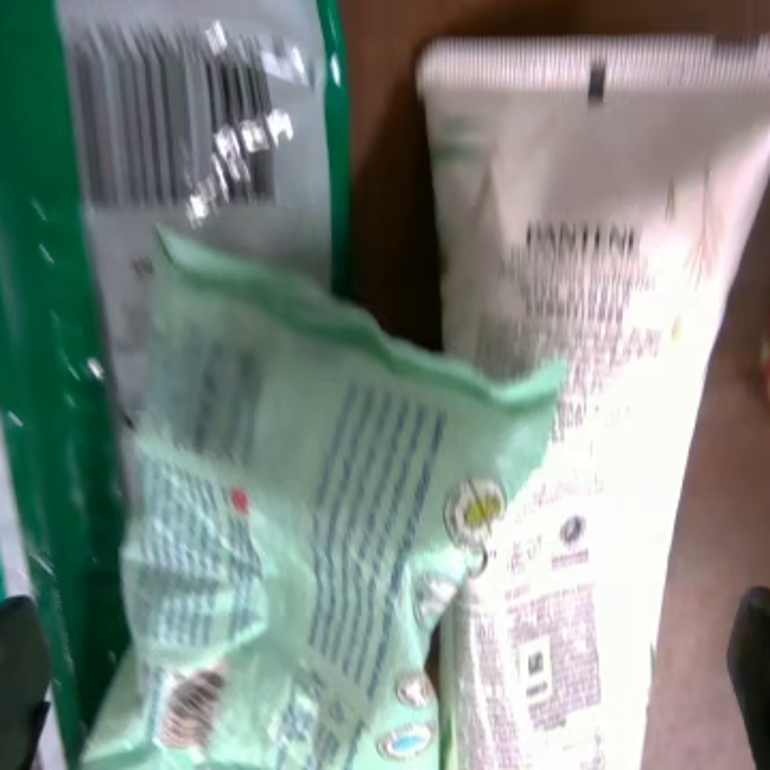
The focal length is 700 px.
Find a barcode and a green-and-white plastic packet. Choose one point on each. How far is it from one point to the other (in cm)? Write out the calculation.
Barcode: pixel (170, 86), depth: about 13.4 cm
Green-and-white plastic packet: pixel (336, 445), depth: about 12.2 cm
Gap in the image plane: about 7.6 cm
Depth gap = 13.4 - 12.2 = 1.2 cm
Straight-line distance = sqrt(gap in the image plane^2 + depth gap^2) = sqrt(7.6^2 + 1.2^2) = 7.7 cm
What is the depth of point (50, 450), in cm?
13.6
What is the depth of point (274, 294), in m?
0.123
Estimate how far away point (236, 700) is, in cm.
14.3
